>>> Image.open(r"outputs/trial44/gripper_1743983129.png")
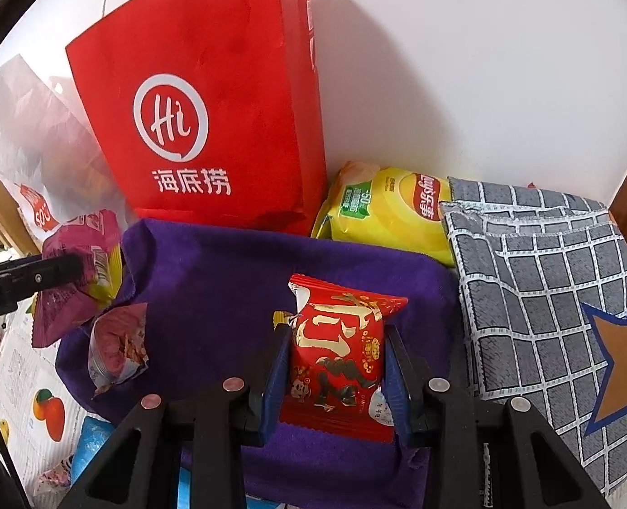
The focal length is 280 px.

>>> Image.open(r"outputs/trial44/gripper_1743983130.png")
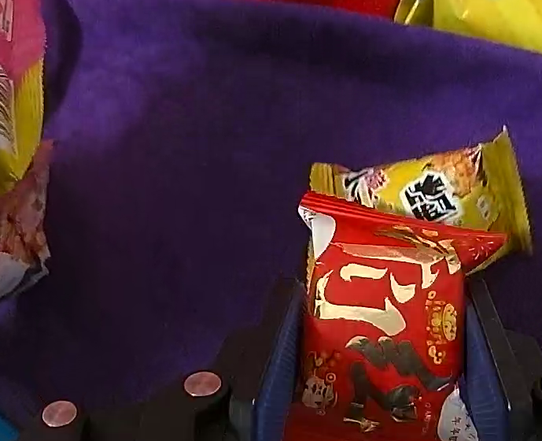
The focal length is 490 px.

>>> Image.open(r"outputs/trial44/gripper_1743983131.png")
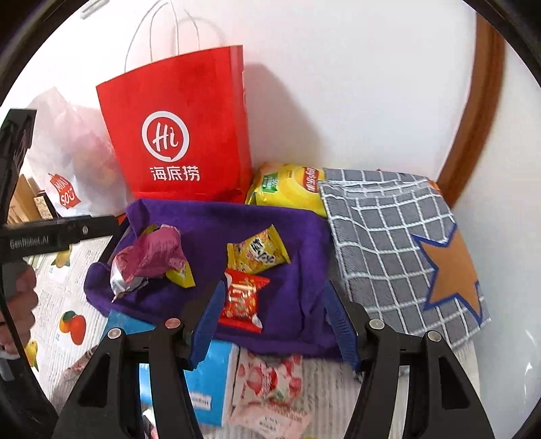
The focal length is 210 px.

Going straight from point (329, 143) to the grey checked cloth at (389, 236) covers 0.21 m.
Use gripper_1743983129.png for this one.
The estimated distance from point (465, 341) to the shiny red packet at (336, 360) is 0.15 m.
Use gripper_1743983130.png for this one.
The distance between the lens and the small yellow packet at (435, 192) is 0.14 m.
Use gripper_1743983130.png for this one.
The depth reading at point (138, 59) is 0.25 m.
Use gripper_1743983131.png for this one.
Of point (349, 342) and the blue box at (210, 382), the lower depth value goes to point (349, 342).
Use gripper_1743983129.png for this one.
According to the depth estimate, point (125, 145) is 0.22 m from the camera.
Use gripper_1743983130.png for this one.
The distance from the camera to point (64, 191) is 0.23 m.
